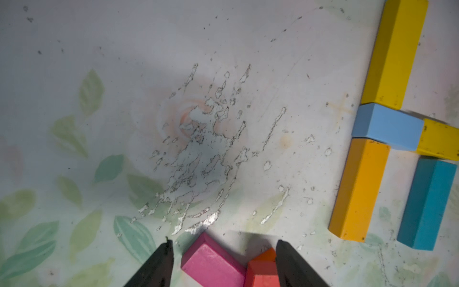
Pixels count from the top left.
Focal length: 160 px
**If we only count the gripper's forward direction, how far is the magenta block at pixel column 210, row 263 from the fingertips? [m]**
0.017m along the approach axis.

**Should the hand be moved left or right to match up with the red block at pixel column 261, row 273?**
Right!

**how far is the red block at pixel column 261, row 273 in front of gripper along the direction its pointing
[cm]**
It's 1.2cm.

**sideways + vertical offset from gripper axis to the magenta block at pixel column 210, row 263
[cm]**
Move the gripper 1.2cm left and 4.8cm down.

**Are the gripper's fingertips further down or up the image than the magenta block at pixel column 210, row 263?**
The gripper's fingertips are further up in the image.

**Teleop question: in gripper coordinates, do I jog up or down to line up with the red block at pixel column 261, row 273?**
It's down.

